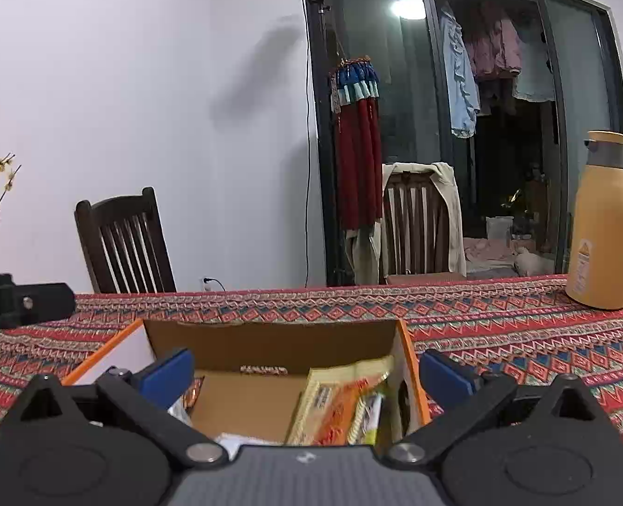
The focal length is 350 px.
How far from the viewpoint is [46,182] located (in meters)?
0.672

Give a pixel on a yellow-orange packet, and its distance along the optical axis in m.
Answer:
(339, 404), 0.267 m

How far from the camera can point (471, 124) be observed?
2.241 meters

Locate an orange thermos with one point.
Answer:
(604, 227)

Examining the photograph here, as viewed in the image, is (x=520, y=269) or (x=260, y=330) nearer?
(x=260, y=330)

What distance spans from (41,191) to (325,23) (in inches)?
67.61

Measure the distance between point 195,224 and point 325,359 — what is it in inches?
54.35

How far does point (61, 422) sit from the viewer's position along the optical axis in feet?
0.172

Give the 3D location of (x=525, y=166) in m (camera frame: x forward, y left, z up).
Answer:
(3.226, -2.365, 0.988)

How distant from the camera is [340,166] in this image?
4.889 feet

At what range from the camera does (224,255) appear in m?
1.977

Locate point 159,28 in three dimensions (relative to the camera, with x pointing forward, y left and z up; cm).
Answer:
(116.8, 65.3, 98.8)

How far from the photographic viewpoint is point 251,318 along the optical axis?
0.556m

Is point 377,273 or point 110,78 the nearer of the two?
point 110,78

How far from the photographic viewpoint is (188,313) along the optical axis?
595mm

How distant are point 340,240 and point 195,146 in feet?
2.877

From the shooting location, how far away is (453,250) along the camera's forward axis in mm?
1563

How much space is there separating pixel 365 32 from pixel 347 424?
2.170m

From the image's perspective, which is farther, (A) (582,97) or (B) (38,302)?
(A) (582,97)
